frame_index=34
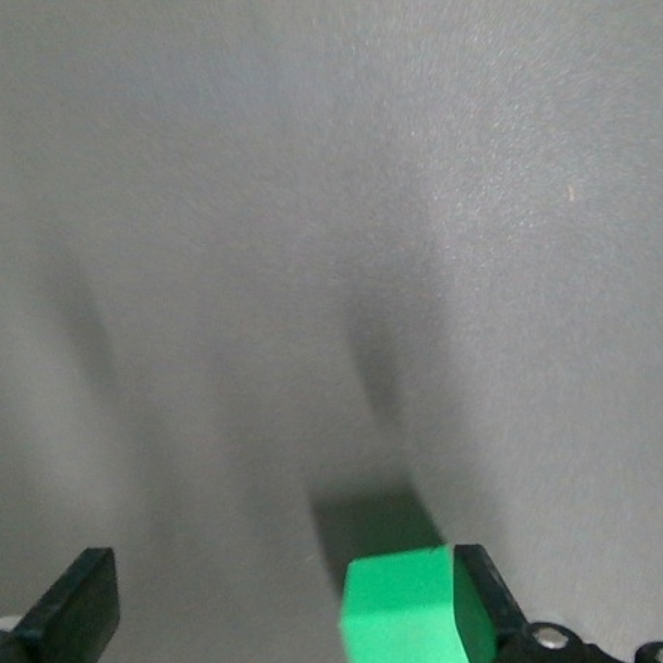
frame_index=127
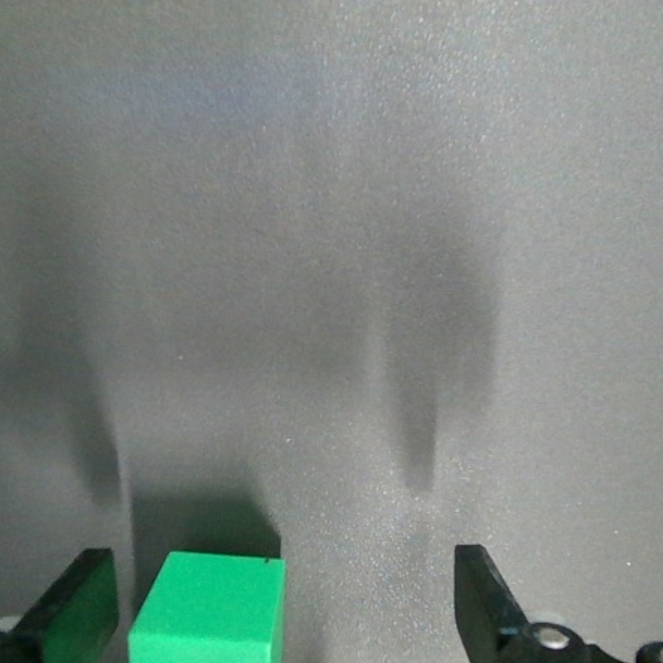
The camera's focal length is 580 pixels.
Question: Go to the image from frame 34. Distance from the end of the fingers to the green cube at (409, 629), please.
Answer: Distance from the claw tips to the green cube at (409, 629) is estimated at 38 mm.

